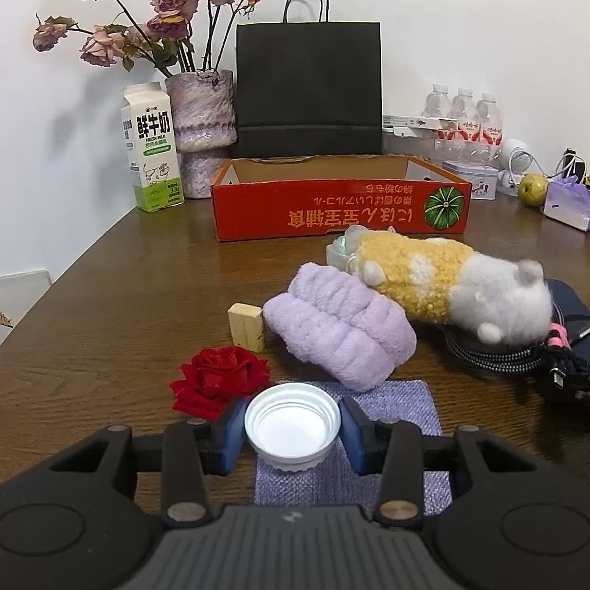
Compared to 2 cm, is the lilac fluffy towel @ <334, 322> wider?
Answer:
Yes
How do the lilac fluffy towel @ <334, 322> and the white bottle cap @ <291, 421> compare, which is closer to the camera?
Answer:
Looks like the white bottle cap.
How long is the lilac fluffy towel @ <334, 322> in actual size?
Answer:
That's around 8.3 cm.
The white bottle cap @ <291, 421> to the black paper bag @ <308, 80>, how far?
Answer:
My estimate is 59.6 cm.
